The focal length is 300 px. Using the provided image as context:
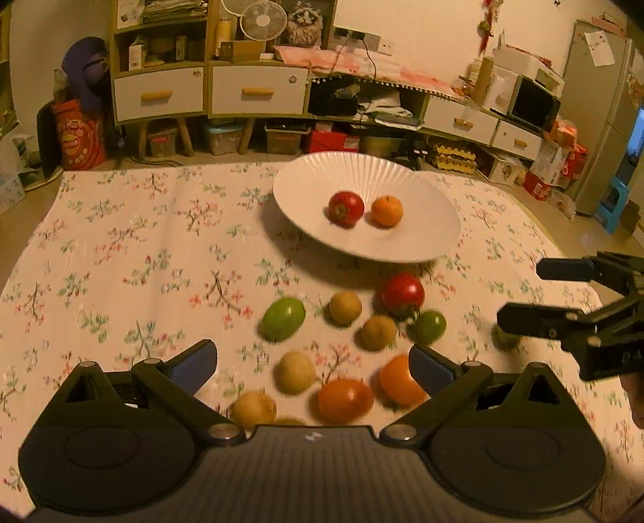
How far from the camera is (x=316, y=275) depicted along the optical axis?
0.276 metres

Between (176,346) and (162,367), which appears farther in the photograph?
(176,346)

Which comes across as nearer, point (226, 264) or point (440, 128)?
point (226, 264)

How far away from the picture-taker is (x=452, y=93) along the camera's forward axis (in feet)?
3.661

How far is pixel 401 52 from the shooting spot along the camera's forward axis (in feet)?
3.779

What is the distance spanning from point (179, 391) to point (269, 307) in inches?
6.70

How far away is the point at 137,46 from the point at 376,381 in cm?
127.2

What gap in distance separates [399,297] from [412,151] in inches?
49.35

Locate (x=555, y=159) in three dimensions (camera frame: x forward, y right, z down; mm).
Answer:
(1291, 1496, -714)

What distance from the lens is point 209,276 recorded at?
256mm

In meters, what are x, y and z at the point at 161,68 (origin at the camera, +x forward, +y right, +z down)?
(0.808, -0.559, -0.764)

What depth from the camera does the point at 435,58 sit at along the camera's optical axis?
3.873 ft

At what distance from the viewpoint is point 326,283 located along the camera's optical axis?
27.1 centimetres

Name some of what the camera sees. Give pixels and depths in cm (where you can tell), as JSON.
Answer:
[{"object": "small green fruit", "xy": [505, 340], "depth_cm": 23.6}, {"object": "white plate", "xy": [403, 250]}, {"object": "orange", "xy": [387, 210], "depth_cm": 32.3}, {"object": "floral tablecloth", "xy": [141, 250], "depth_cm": 26.4}, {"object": "big green fruit", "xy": [283, 319], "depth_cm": 21.6}, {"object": "red tomato", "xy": [345, 208], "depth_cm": 30.5}]

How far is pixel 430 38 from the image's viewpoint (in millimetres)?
1095

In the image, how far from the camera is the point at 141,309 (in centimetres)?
22.0

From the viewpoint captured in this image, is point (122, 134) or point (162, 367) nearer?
point (162, 367)

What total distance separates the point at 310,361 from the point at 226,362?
0.062 meters
